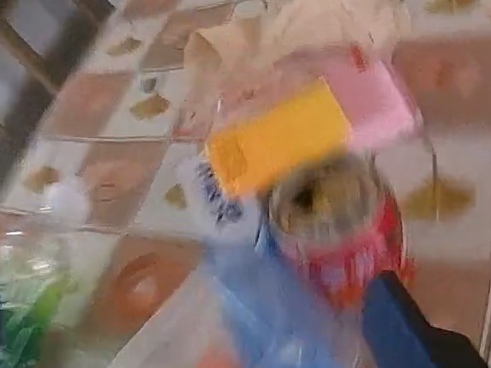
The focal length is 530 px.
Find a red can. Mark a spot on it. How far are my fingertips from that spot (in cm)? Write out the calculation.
Where the fingertips would meet: at (181, 293), depth: about 12.9 cm
Red can: at (333, 216), depth: about 24.0 cm
Ahead = object depth - fingertip depth = 24.0 - 12.9 = 11.1 cm
Right of the fingertips: about 7.3 cm
Down from the fingertips: about -0.4 cm
Distance = sqrt(ahead^2 + right^2 + down^2) = sqrt(11.1^2 + 7.3^2 + (-0.4)^2) = 13.3 cm
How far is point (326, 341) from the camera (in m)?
0.256
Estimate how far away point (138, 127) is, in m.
0.530
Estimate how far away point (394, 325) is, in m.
0.100
